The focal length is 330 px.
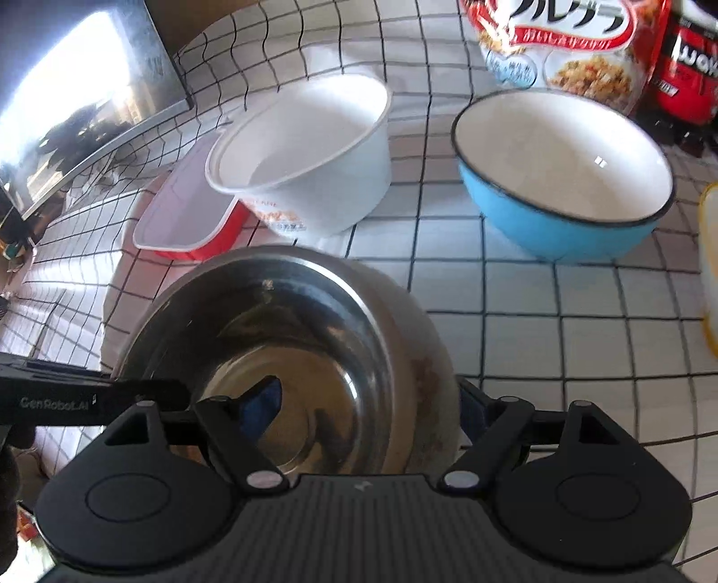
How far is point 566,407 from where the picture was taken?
0.151 metres

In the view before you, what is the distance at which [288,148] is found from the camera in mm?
269

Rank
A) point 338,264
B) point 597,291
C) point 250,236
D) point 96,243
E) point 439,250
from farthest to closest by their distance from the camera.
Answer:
point 96,243 > point 250,236 > point 439,250 > point 597,291 > point 338,264

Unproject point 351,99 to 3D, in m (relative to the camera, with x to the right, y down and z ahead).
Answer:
(-0.009, -0.165, 0.236)

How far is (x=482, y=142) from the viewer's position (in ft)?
0.598

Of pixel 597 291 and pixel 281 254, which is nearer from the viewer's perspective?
pixel 281 254

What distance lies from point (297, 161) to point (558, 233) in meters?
0.224

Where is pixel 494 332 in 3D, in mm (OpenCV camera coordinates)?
(77, 17, 185)

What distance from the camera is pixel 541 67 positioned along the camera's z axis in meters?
0.206

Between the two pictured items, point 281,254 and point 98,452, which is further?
point 281,254

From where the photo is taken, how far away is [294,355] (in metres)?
0.169

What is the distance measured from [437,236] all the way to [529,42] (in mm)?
203

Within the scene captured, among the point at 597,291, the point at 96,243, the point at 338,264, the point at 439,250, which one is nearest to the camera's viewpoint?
the point at 338,264

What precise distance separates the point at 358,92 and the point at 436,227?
12.6 cm

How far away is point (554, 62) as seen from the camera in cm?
19.6

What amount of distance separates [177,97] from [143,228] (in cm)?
16.3

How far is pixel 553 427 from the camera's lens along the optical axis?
0.076m

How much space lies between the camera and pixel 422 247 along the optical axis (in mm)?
228

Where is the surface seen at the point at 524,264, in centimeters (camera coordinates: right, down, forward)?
(10.5, -2.5, 20.1)

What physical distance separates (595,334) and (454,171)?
0.562ft

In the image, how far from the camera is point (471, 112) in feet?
0.601

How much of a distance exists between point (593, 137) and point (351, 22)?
1.002 ft
